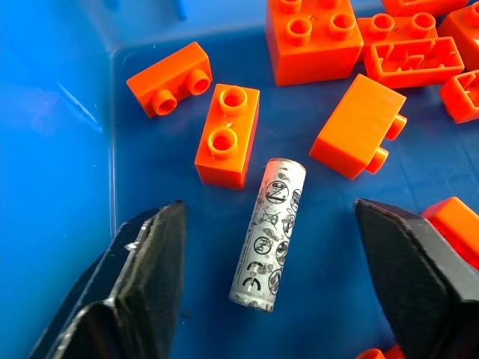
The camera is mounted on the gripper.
(1) The silver battery at (x=270, y=232) length in metres? Just the number.
Solution: 0.047
(2) What does the silver battery at (x=270, y=232) measure across in metres? Just the number.
Solution: 0.013
